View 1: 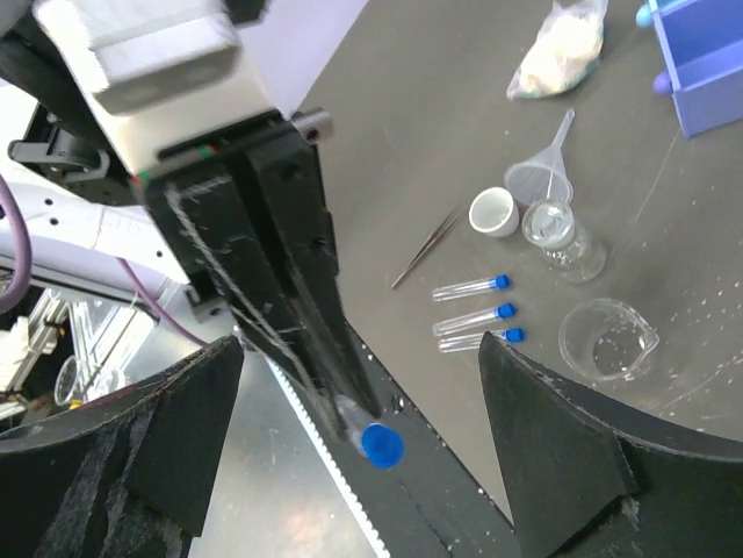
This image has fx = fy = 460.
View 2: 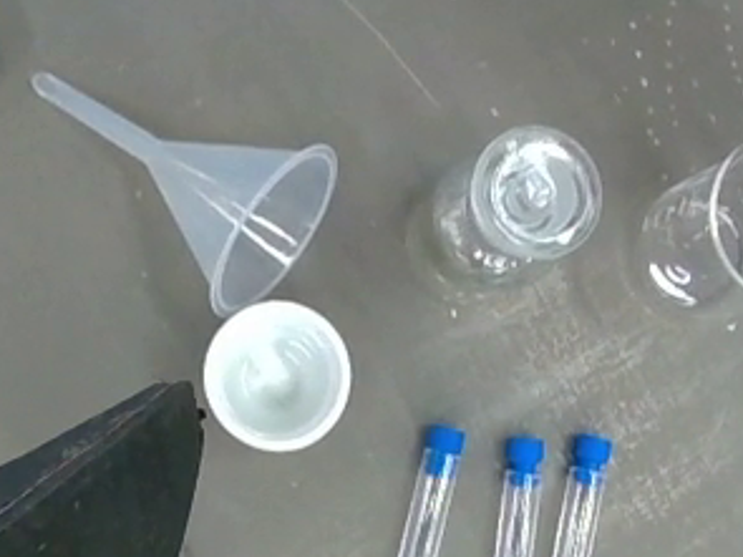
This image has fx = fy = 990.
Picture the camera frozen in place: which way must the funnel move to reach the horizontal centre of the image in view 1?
left

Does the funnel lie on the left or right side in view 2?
left

